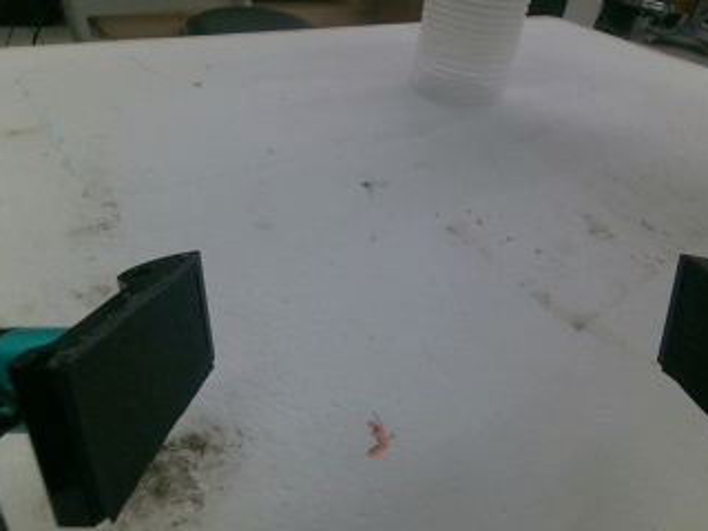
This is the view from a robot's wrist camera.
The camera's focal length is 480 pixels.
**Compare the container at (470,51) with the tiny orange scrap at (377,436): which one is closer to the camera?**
the tiny orange scrap

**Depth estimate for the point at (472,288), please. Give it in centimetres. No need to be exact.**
~19 centimeters

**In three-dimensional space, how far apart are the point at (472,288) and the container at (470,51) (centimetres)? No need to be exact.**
~20 centimeters

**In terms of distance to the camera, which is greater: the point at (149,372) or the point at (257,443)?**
the point at (257,443)

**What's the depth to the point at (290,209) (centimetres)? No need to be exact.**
~22 centimeters

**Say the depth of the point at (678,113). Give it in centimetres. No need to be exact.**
~38 centimeters

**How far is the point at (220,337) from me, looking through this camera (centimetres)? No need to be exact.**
~16 centimeters

